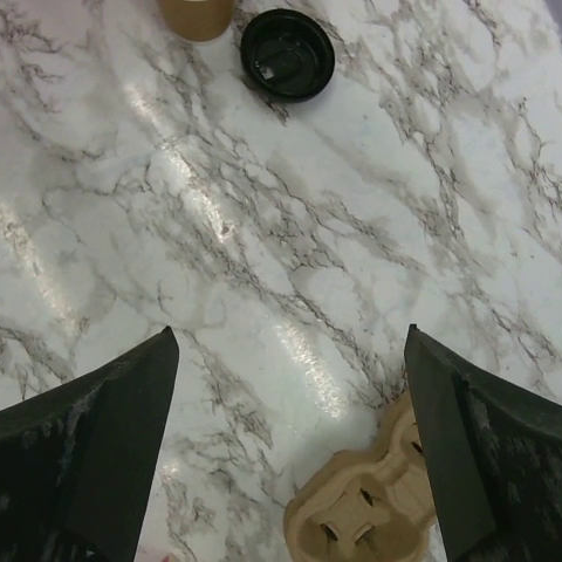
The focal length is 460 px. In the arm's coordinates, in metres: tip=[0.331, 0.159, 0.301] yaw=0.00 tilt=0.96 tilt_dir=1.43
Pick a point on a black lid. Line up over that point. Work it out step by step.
Black lid: pixel (286, 47)
Going straight down, the gripper lands at: (244, 327)
Offset right in the image ≈ 0.040 m
Offset up in the image ≈ 0.272 m
Image right, in the arm's axes = (cos(yaw), sin(yaw)) = (cos(0.00), sin(0.00)) = (1.000, 0.000)
Image up, in the arm's axes = (-sin(yaw), cos(yaw)) = (0.000, 1.000)
Move = offset right × image right + offset up × image up = 0.040 × (1.000, 0.000) + 0.272 × (0.000, 1.000) = (0.040, 0.272) m
Goal = tip + move = (0.331, 0.159) + (0.040, 0.272) = (0.371, 0.431) m
Length of the move = √(0.040² + 0.272²) = 0.275 m
Lined up to begin with (within 0.02 m)? 0.275 ≥ 0.02, so no
